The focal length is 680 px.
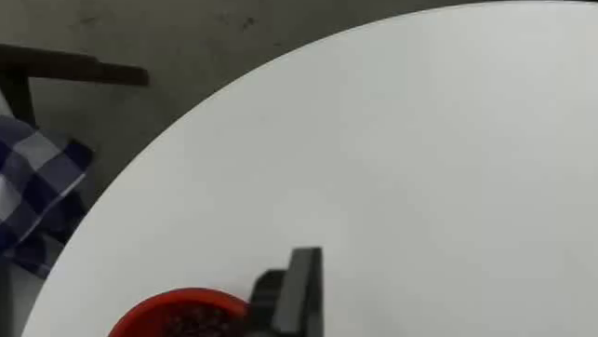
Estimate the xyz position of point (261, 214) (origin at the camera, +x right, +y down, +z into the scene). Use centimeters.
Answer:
(-3.0, 3.8, 56.8)

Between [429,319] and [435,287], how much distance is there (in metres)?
0.026

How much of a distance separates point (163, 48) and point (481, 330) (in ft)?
3.872

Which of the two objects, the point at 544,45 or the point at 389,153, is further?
the point at 389,153

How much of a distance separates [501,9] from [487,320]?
23.2 centimetres

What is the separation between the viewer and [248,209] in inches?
22.51

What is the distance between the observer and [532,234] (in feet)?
1.600

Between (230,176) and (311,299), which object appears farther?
(230,176)

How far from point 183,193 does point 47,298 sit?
0.565ft

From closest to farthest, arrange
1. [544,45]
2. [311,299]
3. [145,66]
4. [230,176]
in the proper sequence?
1. [311,299]
2. [544,45]
3. [230,176]
4. [145,66]

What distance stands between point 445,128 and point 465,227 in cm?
7.7

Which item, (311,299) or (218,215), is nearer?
(311,299)

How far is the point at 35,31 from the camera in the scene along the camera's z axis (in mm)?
1649

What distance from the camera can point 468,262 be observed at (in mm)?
505

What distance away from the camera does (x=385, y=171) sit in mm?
528

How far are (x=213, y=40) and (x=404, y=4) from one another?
16.35 inches

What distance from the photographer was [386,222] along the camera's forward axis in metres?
0.528

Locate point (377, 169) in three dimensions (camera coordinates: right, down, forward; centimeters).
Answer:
(6.2, 0.1, 53.1)

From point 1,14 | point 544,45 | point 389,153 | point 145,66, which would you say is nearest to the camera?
point 544,45

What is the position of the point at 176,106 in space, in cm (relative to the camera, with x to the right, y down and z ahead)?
(-26.0, -13.2, 152.3)

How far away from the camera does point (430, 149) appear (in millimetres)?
515

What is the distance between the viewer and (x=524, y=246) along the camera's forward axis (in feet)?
1.607

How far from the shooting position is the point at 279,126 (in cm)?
56.0
